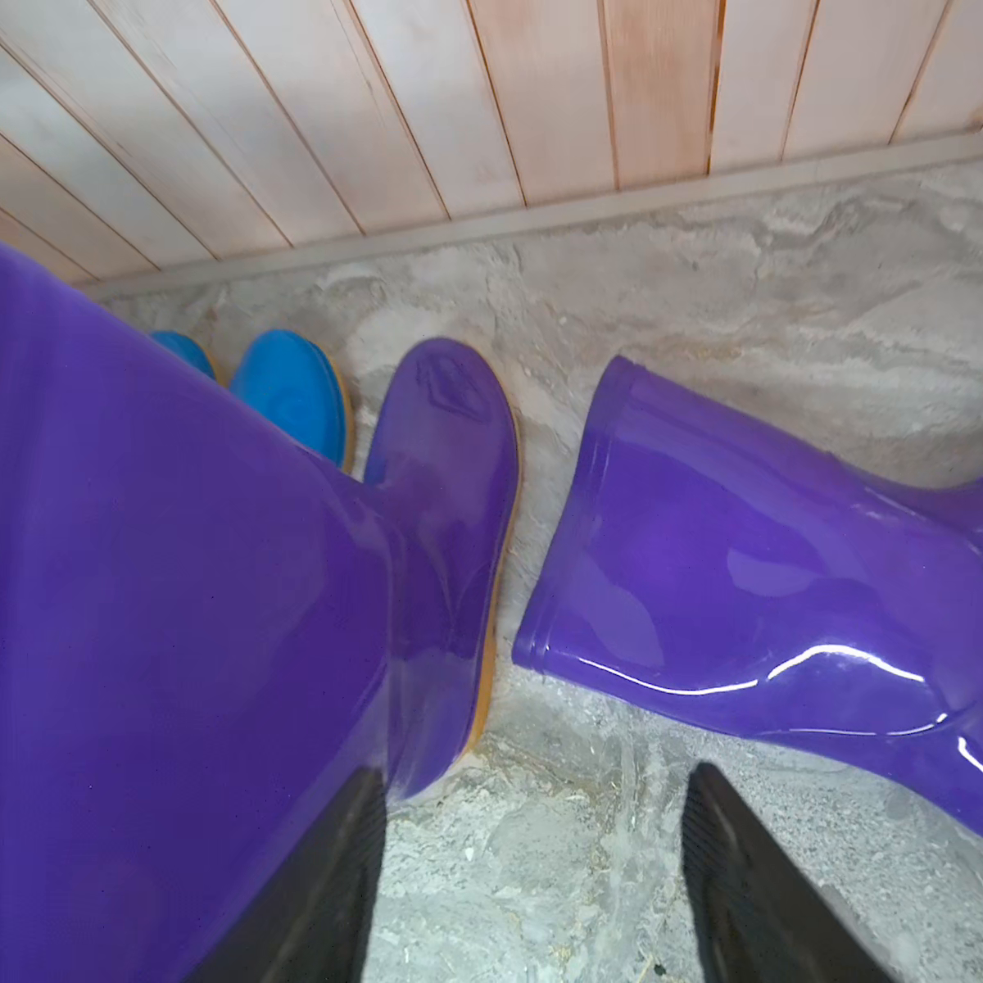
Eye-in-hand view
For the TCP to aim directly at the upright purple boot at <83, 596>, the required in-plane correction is 3.5 inches to the left and 0.9 inches up.
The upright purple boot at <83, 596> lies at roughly 4.1 inches from the camera.
